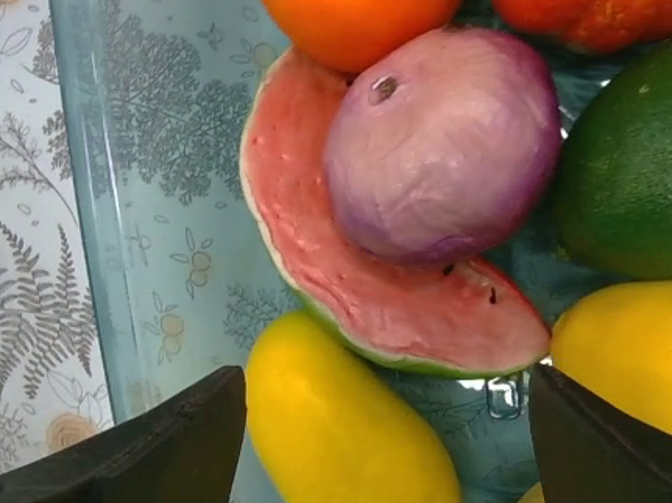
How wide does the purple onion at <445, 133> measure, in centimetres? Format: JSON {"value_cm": 6.7}
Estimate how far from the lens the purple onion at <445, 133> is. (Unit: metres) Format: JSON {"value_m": 0.160}
